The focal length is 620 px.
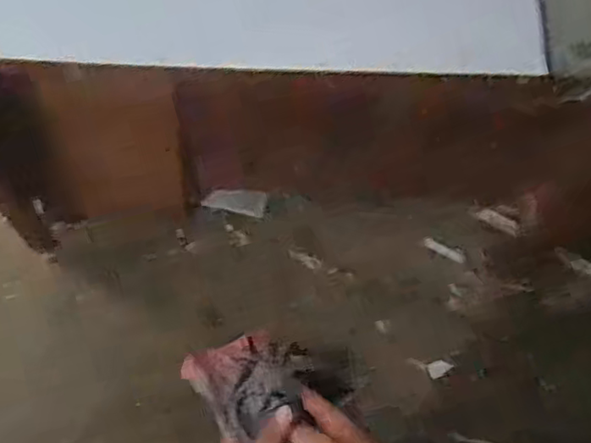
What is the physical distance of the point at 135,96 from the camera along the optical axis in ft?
4.443

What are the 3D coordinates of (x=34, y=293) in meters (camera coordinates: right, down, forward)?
(-0.589, 0.160, 1.303)

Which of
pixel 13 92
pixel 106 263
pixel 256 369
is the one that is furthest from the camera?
pixel 106 263

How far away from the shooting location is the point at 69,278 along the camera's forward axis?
1329 millimetres

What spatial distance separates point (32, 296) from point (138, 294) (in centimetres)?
24.0

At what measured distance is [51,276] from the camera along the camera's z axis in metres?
1.319

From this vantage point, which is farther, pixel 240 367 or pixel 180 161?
pixel 180 161

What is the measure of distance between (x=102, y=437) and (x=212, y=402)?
3.069 feet

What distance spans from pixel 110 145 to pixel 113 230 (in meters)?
0.194

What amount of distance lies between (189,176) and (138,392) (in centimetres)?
50.7

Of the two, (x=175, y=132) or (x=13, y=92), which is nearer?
(x=13, y=92)

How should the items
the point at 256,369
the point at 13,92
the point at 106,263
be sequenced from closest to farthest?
the point at 256,369 < the point at 13,92 < the point at 106,263

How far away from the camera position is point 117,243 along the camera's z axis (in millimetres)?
1378

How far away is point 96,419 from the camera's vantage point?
1.334 metres

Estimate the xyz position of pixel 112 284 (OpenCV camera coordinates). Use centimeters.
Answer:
(-42.5, 14.3, 136.7)

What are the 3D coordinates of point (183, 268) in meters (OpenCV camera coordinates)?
(-0.267, 0.109, 1.419)

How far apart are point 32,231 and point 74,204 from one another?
0.113 meters

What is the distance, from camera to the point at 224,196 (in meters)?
1.406

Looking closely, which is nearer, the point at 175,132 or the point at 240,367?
the point at 240,367

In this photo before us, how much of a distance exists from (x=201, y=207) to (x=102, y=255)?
25.2 cm

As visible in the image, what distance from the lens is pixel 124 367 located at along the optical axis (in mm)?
1358

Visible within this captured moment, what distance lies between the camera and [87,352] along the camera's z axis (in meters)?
1.334

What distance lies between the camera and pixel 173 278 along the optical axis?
4.616 feet
